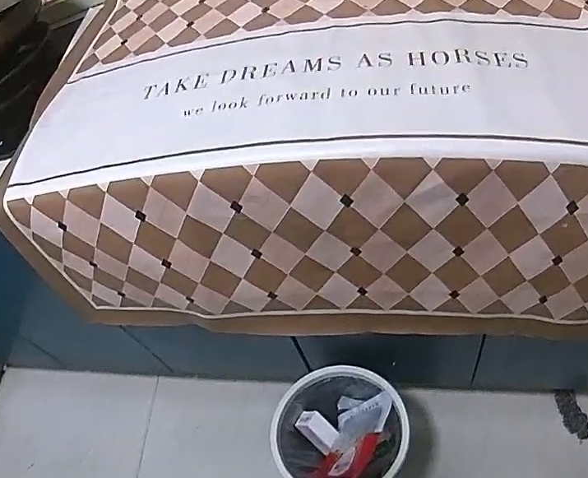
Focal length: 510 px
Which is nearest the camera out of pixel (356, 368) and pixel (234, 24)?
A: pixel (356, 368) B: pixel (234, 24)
B: pixel (234, 24)
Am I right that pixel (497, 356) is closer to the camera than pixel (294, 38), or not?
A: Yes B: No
B: No
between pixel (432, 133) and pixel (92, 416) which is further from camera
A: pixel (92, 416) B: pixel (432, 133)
A: pixel (92, 416)
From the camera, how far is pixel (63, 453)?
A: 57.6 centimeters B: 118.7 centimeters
B: 118.7 centimeters
